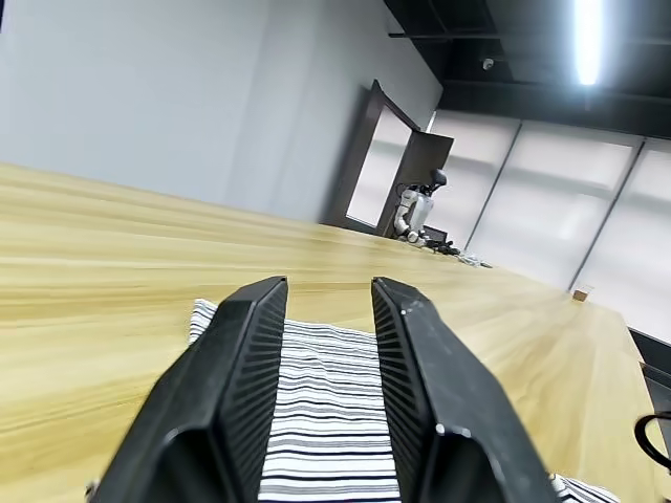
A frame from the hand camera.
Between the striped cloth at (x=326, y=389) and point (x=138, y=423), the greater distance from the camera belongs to the striped cloth at (x=326, y=389).
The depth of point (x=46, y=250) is 36.3 centimetres.
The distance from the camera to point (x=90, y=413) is 20.2 centimetres.
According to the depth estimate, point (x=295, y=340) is 35.9 centimetres from the camera.
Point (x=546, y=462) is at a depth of 29.7 centimetres.
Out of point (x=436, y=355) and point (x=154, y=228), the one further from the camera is point (x=154, y=228).
